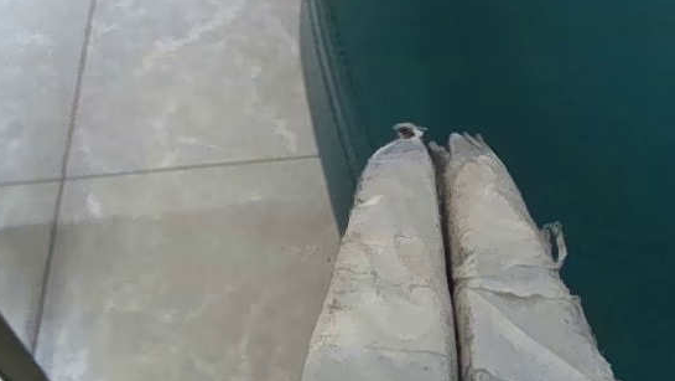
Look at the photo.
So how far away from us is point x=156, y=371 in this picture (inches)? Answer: I'd estimate 33.0 inches.
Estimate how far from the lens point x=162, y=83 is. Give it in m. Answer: About 1.127 meters.
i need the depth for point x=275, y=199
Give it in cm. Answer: Approximately 98.3 centimeters.
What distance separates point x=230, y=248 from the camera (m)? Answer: That's 0.936 meters.
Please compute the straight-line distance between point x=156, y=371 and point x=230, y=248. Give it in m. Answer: About 0.169 meters.
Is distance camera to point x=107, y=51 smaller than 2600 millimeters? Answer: yep
